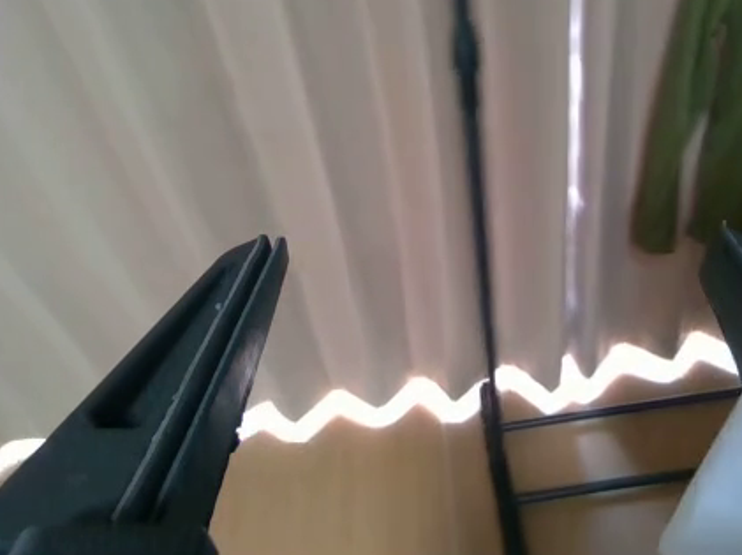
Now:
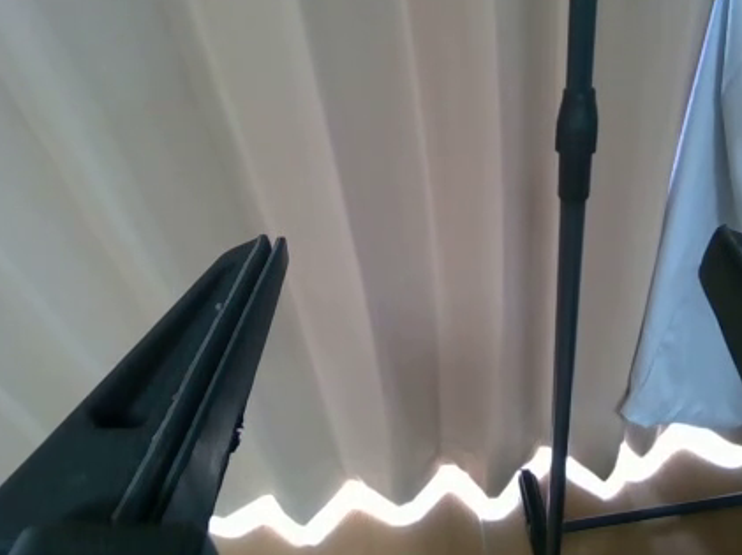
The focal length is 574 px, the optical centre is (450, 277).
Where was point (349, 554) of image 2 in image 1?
[332, 451]
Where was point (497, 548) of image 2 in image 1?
[457, 445]
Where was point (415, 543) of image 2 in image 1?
[387, 442]
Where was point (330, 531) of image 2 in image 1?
[316, 431]
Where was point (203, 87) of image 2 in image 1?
[213, 34]
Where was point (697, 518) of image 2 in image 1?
[630, 425]
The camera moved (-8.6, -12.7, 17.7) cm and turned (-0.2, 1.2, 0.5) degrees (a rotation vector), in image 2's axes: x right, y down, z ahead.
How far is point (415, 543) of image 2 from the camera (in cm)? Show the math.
Match in image 1: (387, 442)
Lens distortion: small
Corrected for the turn = (387, 442) rotated by (0.2, -1.2, -0.5) degrees = (376, 441)
Disparity in y = 441 - 543 = -102 px
Pixels from centre = 441 - 277 = 164 px
Depth = (focal length × move down - pixels from centre × move ahead) / disparity = (574 × (-12.7) - 164 × 17.7) / (-102) = (-7289.8 - 2902.8) / (-102) = -10192.6 / (-102) = 99.9 cm
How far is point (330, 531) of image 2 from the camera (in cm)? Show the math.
Match in image 1: (316, 431)
Lens distortion: small
Corrected for the turn = (316, 431) rotated by (0.2, -1.2, -0.5) degrees = (305, 431)
Disparity in y = 431 - 531 = -100 px
Pixels from centre = 431 - 277 = 154 px
Depth = (focal length × move down - pixels from centre × move ahead) / disparity = (574 × (-12.7) - 154 × 17.7) / (-100) = (-7289.8 - 2725.8) / (-100) = -10015.6 / (-100) = 100.2 cm
